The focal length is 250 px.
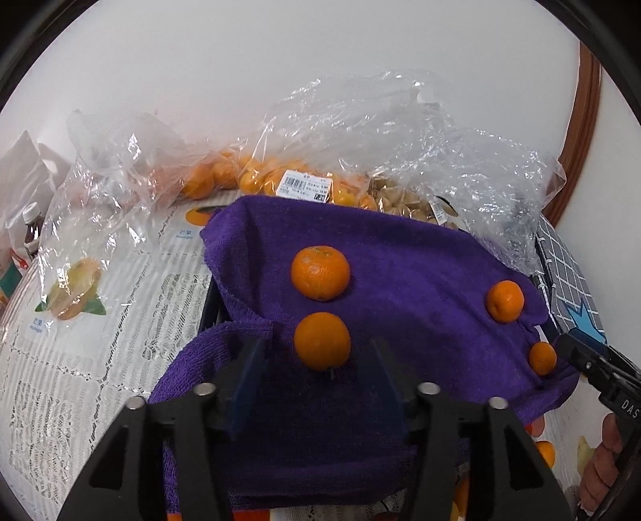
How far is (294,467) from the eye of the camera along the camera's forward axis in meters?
0.09

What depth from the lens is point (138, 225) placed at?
175 mm

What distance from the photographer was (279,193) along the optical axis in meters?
0.26

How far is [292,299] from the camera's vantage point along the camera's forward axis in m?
0.17

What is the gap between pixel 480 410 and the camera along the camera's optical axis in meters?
0.06

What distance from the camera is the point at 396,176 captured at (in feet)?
0.95

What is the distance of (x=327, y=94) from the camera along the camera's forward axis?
241 mm

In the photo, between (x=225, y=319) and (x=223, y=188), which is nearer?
(x=225, y=319)

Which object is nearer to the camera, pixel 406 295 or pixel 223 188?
pixel 406 295

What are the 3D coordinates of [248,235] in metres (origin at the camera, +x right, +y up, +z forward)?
(-0.052, 0.033, 0.182)

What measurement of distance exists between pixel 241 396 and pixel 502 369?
0.688 ft

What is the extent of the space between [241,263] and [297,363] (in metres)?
0.07

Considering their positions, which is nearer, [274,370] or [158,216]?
[274,370]

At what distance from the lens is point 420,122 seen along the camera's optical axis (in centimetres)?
27.7

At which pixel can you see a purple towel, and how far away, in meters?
[420, 260], 0.241 meters

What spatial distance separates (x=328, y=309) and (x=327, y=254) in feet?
0.13

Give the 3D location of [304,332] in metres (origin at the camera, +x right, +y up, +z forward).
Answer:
(-0.006, -0.029, 0.129)

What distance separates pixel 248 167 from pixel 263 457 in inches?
11.08
